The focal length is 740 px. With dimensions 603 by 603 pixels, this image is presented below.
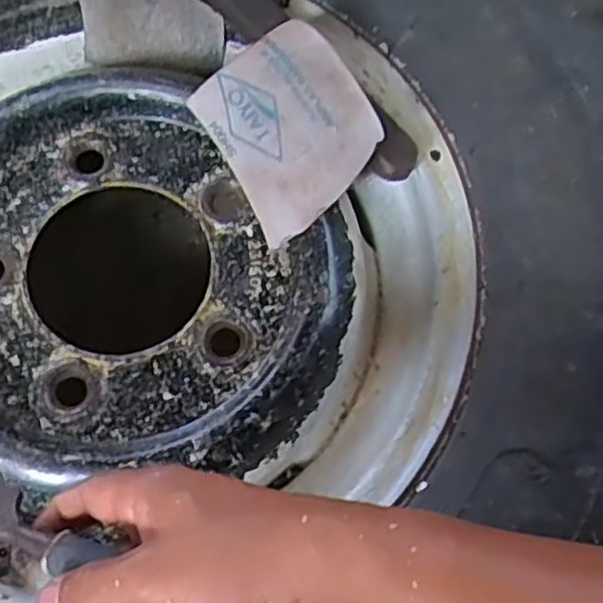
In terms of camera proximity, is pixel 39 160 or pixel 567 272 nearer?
pixel 567 272

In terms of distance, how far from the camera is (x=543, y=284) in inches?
16.70

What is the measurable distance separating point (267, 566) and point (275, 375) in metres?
0.176

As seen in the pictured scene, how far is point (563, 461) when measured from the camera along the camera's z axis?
383 mm

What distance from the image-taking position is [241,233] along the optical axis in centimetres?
48.8

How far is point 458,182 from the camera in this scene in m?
0.473

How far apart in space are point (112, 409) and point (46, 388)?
4.2 centimetres

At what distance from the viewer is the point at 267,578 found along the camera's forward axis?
0.268 meters

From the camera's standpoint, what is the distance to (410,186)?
1.631 feet

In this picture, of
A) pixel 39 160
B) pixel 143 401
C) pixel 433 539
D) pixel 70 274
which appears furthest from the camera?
pixel 70 274

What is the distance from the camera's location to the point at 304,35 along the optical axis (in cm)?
45.5

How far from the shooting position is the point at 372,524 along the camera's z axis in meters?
0.263

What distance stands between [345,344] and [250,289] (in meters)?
0.071

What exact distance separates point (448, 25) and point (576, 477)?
0.963 feet

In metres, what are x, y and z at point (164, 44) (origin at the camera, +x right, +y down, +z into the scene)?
(-0.100, -0.188, 0.550)

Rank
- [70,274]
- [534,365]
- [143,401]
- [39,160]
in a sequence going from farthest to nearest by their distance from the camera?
[70,274], [39,160], [143,401], [534,365]

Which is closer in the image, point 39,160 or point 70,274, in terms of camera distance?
point 39,160

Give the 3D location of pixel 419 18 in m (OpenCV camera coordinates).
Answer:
(0.078, -0.186, 0.491)

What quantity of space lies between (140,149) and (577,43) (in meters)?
0.293

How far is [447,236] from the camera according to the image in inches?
18.52

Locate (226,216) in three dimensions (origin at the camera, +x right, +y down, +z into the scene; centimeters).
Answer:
(-5.0, -5.6, 49.2)

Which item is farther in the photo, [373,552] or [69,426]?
[69,426]

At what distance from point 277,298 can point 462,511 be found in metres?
0.174
